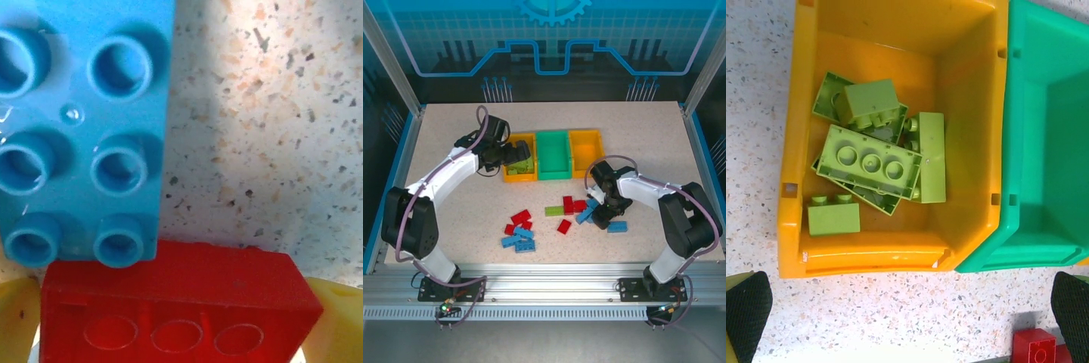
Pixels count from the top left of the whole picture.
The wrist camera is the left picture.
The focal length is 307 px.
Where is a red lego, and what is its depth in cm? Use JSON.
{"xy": [178, 300], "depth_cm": 6.5}
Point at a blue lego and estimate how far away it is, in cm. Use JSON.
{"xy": [65, 119], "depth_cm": 5.0}
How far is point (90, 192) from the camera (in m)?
0.057
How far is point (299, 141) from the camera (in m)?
0.077
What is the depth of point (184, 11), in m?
0.061
